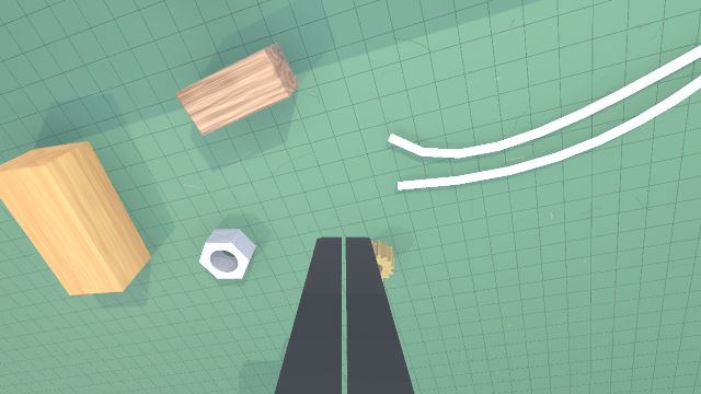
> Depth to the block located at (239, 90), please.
23.2 cm
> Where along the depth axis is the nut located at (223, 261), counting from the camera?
33.7 cm
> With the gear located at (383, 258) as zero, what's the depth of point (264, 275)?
4.7 cm
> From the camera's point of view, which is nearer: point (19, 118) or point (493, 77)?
point (493, 77)
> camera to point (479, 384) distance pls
40.8 cm
